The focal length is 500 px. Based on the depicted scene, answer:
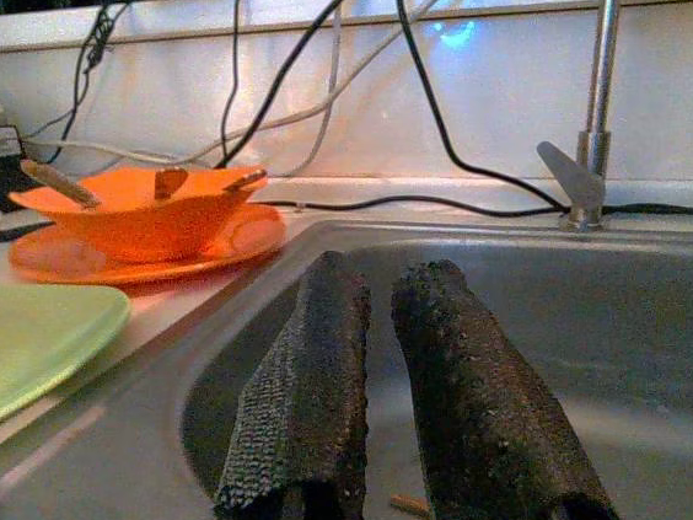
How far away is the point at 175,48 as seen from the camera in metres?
0.58

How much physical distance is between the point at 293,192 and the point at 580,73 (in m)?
0.33

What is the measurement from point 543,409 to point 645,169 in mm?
523

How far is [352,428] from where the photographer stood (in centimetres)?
6.1

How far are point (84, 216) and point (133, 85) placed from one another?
1.125 feet

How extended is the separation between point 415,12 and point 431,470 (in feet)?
1.55

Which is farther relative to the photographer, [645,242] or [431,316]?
[645,242]

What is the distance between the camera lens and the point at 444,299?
0.270 ft

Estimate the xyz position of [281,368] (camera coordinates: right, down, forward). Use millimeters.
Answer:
(-9, 15, 68)

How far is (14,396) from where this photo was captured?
21.1 cm

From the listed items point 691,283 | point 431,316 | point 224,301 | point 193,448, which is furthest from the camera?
point 691,283

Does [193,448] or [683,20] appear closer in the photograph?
[193,448]

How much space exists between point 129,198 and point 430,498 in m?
0.47

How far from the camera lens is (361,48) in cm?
51.1

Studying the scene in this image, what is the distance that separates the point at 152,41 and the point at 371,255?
0.39 meters

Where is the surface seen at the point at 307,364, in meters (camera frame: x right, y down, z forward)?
(-0.005, 0.014, 0.067)

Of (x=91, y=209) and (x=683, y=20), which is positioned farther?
(x=683, y=20)

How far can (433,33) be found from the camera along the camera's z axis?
1.611 feet

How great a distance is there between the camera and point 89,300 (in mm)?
303

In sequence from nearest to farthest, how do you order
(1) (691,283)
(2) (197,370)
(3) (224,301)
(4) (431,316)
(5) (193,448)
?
(4) (431,316) < (5) (193,448) < (2) (197,370) < (3) (224,301) < (1) (691,283)

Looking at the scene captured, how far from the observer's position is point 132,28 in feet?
1.89

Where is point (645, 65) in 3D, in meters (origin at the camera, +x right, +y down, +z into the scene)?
(0.287, -0.186, 0.458)

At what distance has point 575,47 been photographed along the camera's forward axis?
1.528 feet
